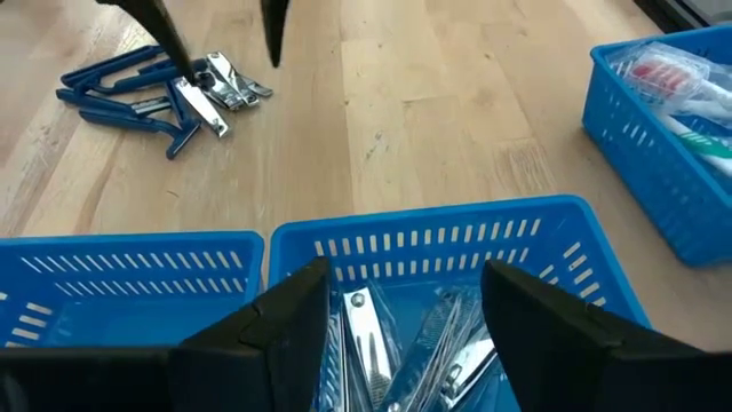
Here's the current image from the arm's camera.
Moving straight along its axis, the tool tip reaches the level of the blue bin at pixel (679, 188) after 0.095 meters.
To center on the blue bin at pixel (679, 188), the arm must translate right.
